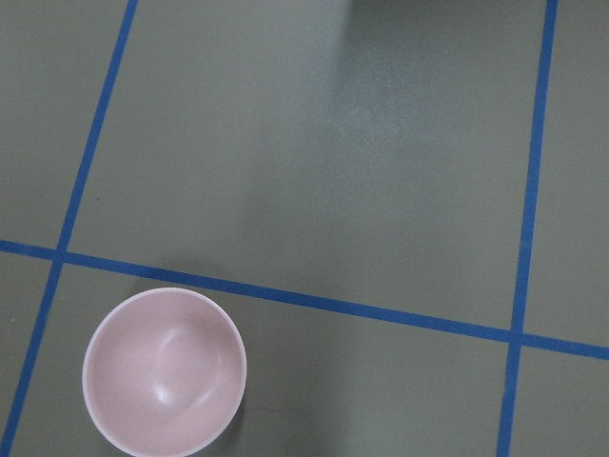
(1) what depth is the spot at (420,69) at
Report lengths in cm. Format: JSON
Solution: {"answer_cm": 40.0}
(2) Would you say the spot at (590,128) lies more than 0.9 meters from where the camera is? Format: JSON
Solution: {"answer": false}
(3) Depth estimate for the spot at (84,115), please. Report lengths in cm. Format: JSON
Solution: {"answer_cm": 40.8}
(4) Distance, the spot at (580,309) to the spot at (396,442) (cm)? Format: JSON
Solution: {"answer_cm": 19.0}
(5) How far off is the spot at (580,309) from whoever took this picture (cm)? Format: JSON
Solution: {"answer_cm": 36.8}
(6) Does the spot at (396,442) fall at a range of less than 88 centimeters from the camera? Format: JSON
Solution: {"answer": true}
